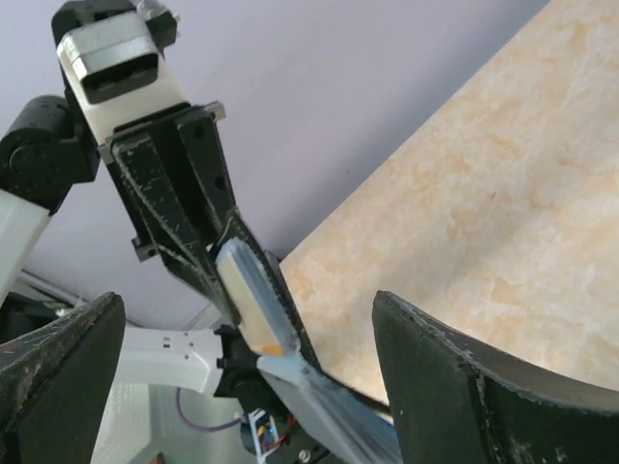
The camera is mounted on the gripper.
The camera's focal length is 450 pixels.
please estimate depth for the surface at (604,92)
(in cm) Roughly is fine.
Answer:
56cm
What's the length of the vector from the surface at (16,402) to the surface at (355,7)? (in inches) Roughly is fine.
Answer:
28in
